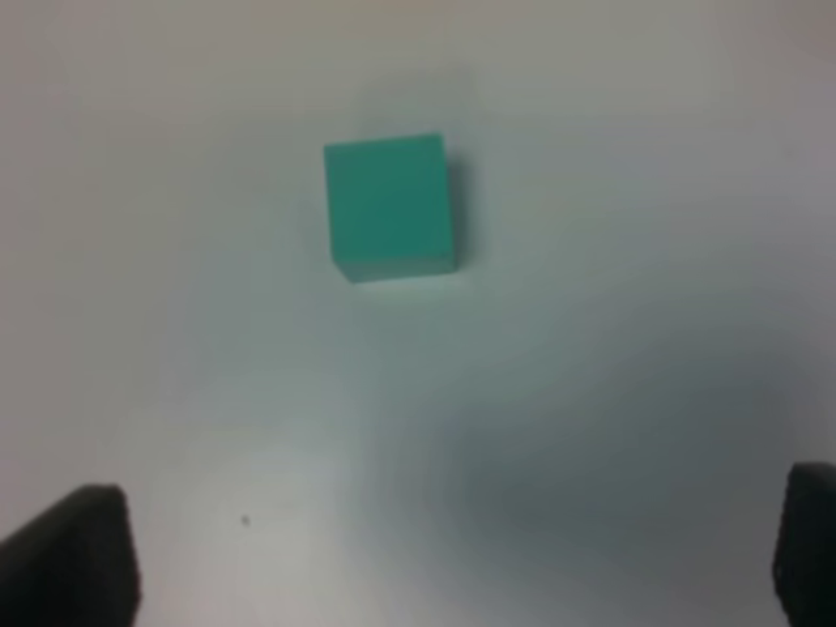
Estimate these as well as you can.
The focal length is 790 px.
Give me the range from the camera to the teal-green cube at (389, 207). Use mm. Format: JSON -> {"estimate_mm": 261}
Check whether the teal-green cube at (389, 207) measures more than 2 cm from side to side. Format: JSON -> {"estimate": true}
